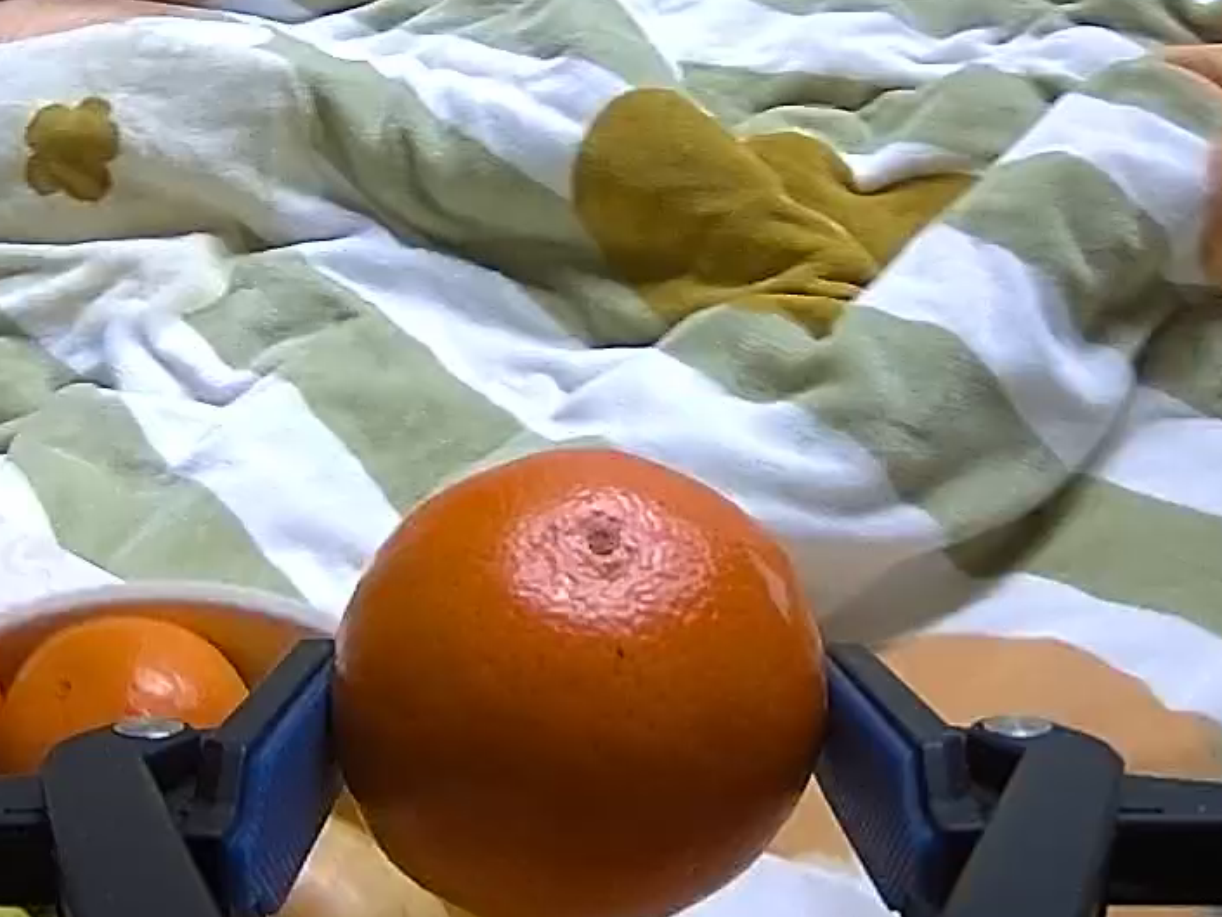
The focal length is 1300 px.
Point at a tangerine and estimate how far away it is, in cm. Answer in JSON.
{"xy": [578, 659], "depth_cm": 11.1}
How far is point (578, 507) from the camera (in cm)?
12.2
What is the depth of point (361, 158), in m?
0.663
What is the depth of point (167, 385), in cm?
60.2
